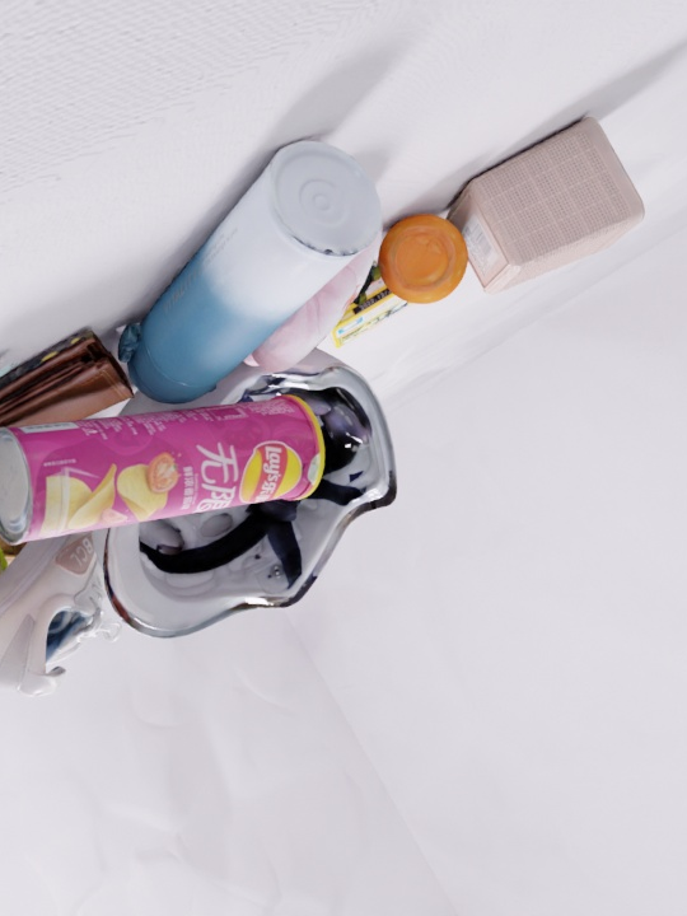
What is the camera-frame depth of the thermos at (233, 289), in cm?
65.6
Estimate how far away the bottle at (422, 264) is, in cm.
92.0
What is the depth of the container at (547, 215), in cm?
90.5
